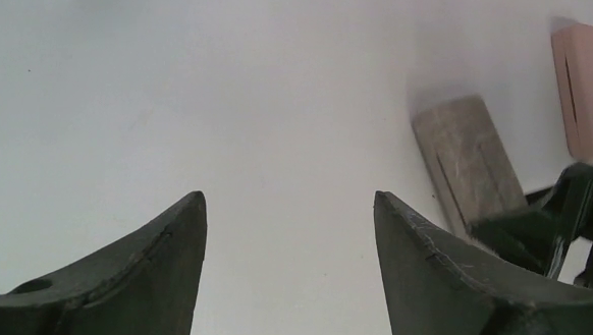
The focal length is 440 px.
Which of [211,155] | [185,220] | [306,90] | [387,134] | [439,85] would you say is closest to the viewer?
[185,220]

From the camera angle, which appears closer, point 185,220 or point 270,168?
point 185,220

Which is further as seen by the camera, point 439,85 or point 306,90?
point 439,85

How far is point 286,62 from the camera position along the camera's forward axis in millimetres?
362

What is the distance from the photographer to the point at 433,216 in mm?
409

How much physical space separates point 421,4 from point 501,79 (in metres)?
0.126

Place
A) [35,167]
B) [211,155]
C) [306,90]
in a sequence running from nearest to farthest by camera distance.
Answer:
[35,167], [211,155], [306,90]

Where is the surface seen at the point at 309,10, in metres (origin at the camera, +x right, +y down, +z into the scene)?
(0.011, -0.137, 0.379)

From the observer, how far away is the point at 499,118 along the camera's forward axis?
1.531 ft

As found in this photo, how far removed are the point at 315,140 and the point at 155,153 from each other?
12.9 centimetres

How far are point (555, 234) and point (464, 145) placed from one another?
0.402 ft

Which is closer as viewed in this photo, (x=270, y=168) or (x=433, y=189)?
(x=270, y=168)

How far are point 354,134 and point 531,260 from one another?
0.545 feet

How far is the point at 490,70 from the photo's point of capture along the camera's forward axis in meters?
0.471

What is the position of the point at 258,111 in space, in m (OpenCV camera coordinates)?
(-0.030, -0.044, 0.345)

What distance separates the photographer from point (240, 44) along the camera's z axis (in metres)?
0.346

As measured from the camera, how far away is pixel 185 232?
0.384 ft

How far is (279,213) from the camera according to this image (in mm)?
342

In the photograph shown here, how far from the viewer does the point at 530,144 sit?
483mm

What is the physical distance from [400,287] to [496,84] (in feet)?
1.397

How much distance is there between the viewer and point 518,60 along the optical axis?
0.494m

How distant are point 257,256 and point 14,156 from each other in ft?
0.568

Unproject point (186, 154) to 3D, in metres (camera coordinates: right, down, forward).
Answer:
(-0.079, -0.010, 0.316)
